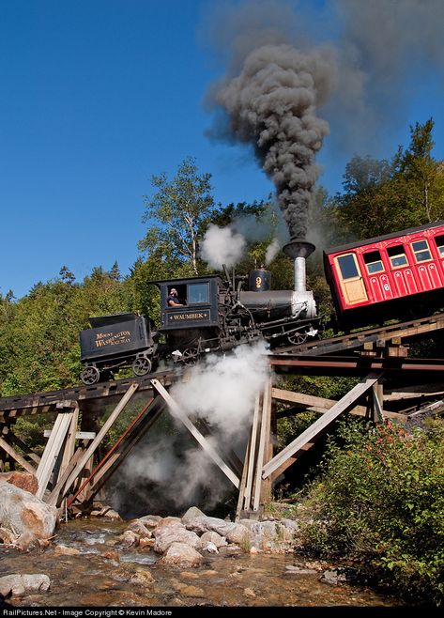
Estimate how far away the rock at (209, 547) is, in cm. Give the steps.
Opposite edges: (201, 546), (218, 549)
Actual size ≈ 31.4 cm
Apparent size = √((218 − 201)² + (549 − 546)²) = 17 px
Focal length ≈ 510 px
Depth = focal length × actual size / apparent size = 510 × 31.4 / 17 = 942.0 cm
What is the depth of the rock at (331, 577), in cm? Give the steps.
Opposite edges: (320, 577), (346, 578)
Actual size ≈ 36.5 cm
Apparent size = √((346 − 320)² + (578 − 577)²) = 26 px
Depth = focal length × actual size / apparent size = 510 × 36.5 / 26 = 716.0 cm
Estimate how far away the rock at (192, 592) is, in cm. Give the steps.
Opposite edges: (179, 590), (204, 592)
Actual size ≈ 34.3 cm
Apparent size = √((204 − 179)² + (592 − 590)²) = 25 px
Depth = focal length × actual size / apparent size = 510 × 34.3 / 25 = 699.7 cm
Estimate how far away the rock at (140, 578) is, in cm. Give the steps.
Opposite edges: (129, 580), (154, 580)
Actual size ≈ 37.1 cm
Apparent size = 154 − 129 = 25 px
Depth = focal length × actual size / apparent size = 510 × 37.1 / 25 = 756.8 cm
